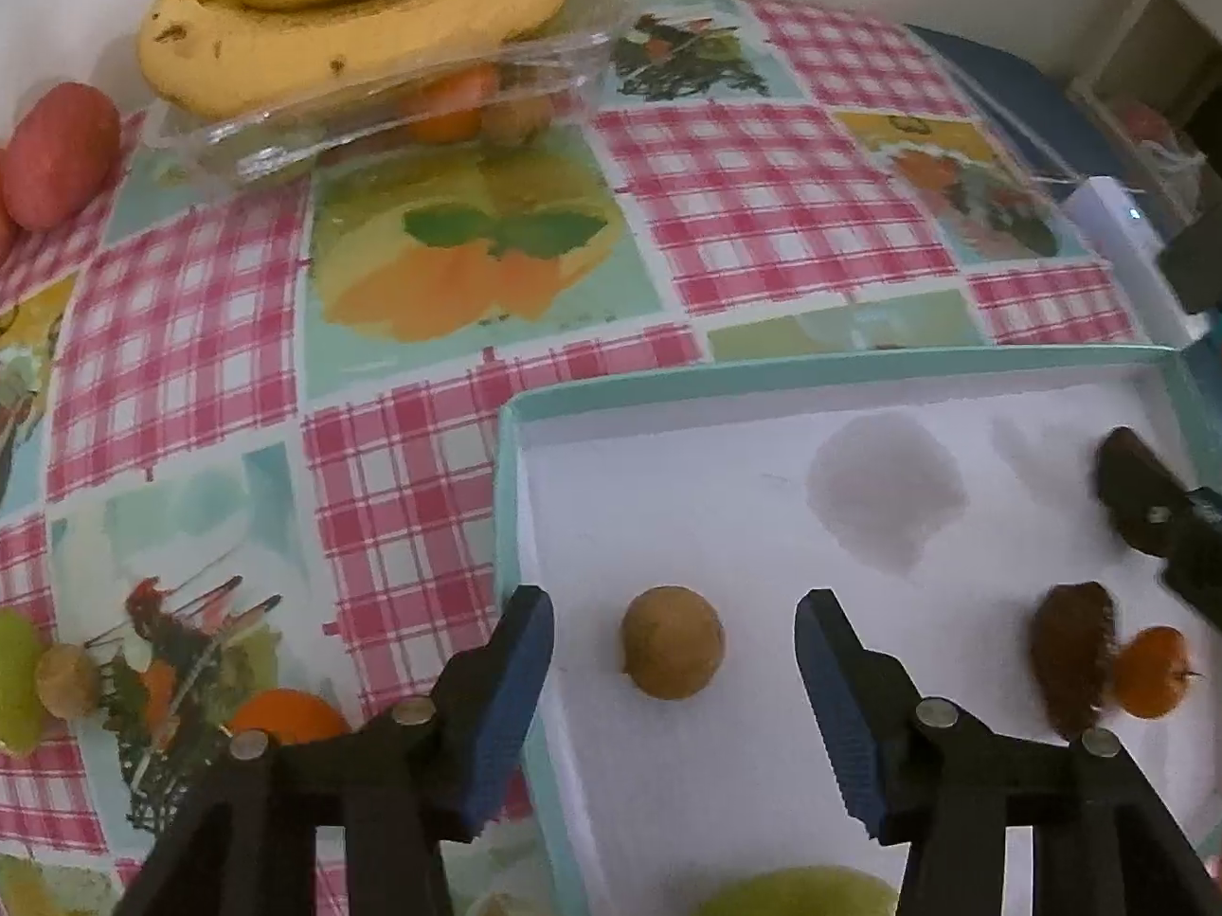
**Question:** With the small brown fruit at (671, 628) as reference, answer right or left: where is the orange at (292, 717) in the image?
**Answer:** Left

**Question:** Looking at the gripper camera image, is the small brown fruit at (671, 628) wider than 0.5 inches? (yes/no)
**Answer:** Yes

